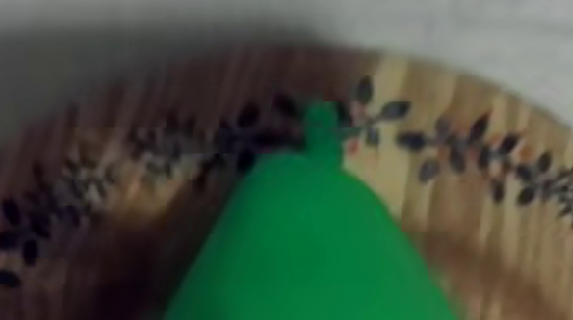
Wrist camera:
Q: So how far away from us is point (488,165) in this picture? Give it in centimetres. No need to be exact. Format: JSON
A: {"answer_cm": 19}
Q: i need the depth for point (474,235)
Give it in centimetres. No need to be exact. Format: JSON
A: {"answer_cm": 19}
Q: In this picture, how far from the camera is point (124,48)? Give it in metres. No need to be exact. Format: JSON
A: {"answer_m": 0.18}
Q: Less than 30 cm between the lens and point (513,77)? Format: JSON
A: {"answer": true}
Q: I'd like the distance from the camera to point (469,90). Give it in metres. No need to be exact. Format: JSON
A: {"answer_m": 0.18}
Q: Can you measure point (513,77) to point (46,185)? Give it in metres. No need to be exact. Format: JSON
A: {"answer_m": 0.15}
